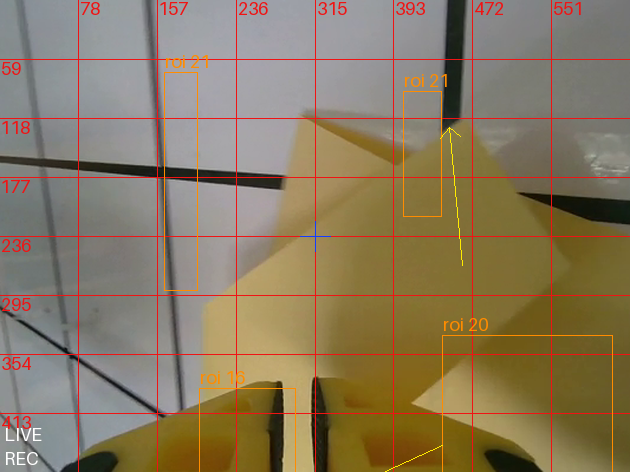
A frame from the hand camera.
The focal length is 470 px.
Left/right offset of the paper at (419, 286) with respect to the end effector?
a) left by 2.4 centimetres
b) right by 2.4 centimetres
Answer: b)
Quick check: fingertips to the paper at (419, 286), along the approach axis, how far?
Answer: 1.2 centimetres
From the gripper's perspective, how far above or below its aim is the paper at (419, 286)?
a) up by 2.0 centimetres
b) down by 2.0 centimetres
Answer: a)
